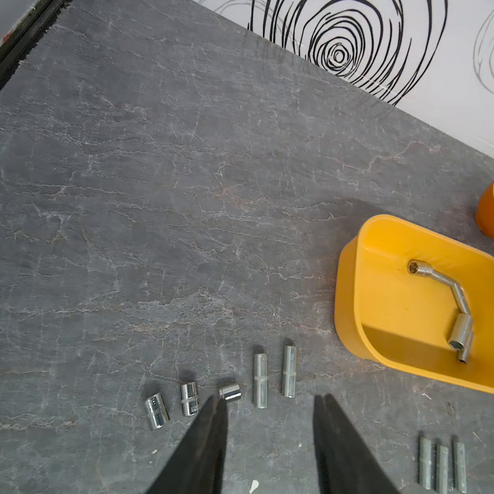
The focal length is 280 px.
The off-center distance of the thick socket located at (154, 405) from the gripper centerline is 10 centimetres left.
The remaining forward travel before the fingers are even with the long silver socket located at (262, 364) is 14 centimetres.
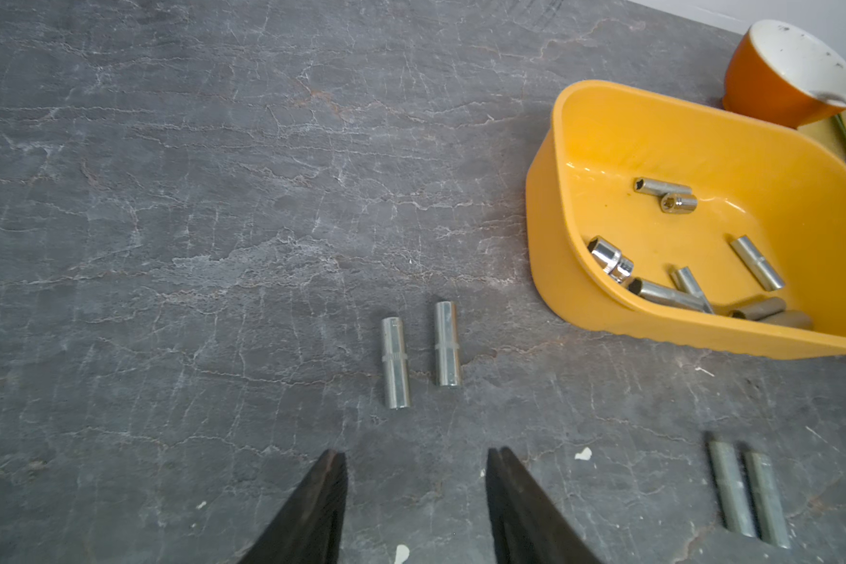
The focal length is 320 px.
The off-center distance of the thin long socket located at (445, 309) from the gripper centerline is 2 centimetres right.
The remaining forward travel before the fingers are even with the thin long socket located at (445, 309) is 11 centimetres.
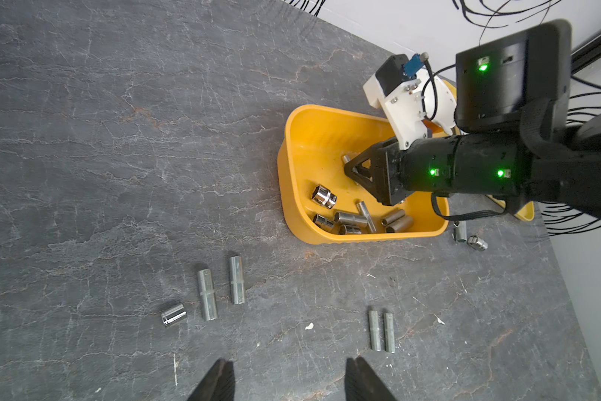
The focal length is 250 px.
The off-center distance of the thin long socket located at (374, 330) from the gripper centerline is 11 centimetres right.
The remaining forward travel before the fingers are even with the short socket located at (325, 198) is 26 centimetres.
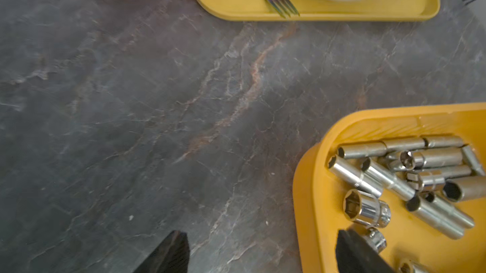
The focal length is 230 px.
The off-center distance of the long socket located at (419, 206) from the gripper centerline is 14 centimetres right.
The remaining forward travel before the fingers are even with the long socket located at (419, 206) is 8 centimetres.
